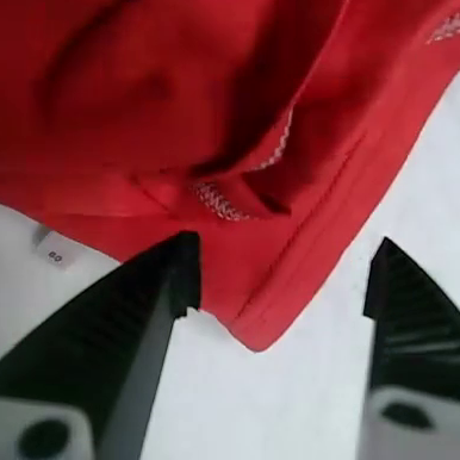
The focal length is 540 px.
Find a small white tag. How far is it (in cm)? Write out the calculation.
Location: (58, 250)
Edges: (41, 241), (77, 259)
Span in the image = √((77 − 41)² + (259 − 241)²) = 40 px
True span ≈ 1.4 cm
Distance from the camera = focal length × true span / span in the image = 540 × 1.4 / 40 = 18.9 cm
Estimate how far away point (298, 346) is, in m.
0.194
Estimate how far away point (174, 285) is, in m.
0.121
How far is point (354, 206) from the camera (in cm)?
18.2
